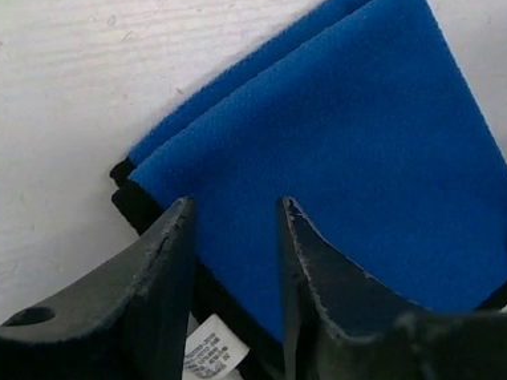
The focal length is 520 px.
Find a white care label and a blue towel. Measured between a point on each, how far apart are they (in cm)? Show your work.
White care label: pixel (214, 351), depth ≈ 19.1 cm
Blue towel: pixel (351, 116), depth ≈ 20.7 cm
Difference in the image plane ≈ 10.2 cm
Depth difference = 20.7 − 19.1 = 1.6 cm
Total distance = √(difference in the image plane² + depth difference²) = √(10.2² + 1.6²) = 10.3 cm
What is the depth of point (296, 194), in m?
0.201
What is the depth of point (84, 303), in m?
0.078
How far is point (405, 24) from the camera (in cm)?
21.1
